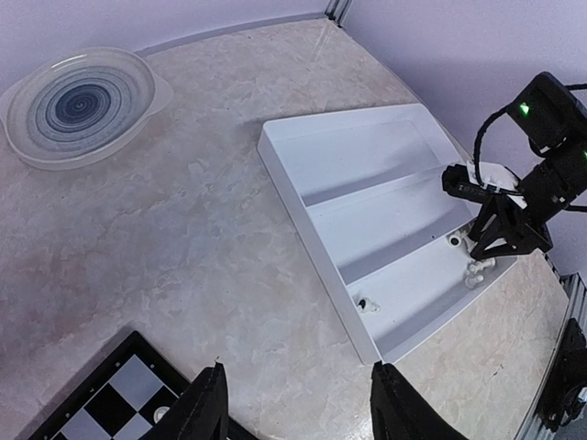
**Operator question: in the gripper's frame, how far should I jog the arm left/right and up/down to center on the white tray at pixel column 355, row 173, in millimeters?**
Move the gripper 73 millimeters right and 29 millimeters down.

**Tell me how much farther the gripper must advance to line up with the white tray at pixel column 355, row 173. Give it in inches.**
About 11.9 inches, forward only.

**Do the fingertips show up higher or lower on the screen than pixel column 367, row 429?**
The fingertips are higher in the image.

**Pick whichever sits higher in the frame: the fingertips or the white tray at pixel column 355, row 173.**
In the frame, the white tray at pixel column 355, row 173 appears higher than the fingertips.

